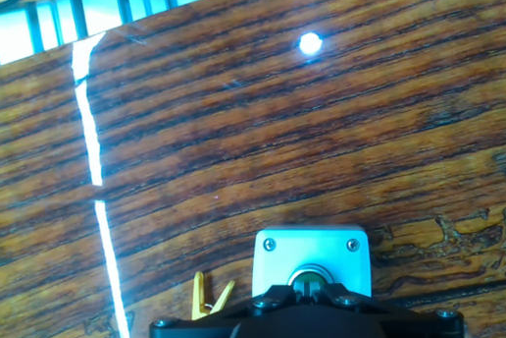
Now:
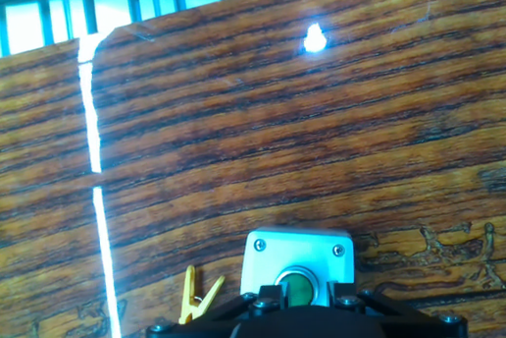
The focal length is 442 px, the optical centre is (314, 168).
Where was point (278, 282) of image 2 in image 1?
[291, 282]
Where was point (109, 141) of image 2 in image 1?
[106, 148]
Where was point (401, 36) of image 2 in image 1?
[403, 19]
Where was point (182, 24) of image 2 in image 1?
[175, 21]
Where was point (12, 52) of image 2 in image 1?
[1, 63]
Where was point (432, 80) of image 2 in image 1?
[438, 62]
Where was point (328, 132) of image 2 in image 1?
[333, 123]
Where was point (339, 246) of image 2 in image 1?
[353, 240]
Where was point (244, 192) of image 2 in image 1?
[249, 191]
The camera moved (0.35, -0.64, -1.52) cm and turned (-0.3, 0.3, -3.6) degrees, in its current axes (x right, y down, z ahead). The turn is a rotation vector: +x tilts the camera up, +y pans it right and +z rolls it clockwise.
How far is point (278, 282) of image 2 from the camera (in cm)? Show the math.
Match in image 1: (291, 282)
Lens distortion: small
Corrected for the turn = (291, 282) rotated by (0.3, -0.3, 3.6) degrees = (282, 278)
Parallax in x = 282 - 278 = 4 px, too small to triangulate
Estimated depth ≈ 28.1 cm
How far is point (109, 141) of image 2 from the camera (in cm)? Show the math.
Match in image 1: (106, 148)
Lens distortion: small
Corrected for the turn = (106, 148) rotated by (0.3, -0.3, 3.6) degrees = (105, 132)
Parallax in y = 132 - 141 = -9 px, too small to triangulate
Estimated depth ≈ 38.1 cm
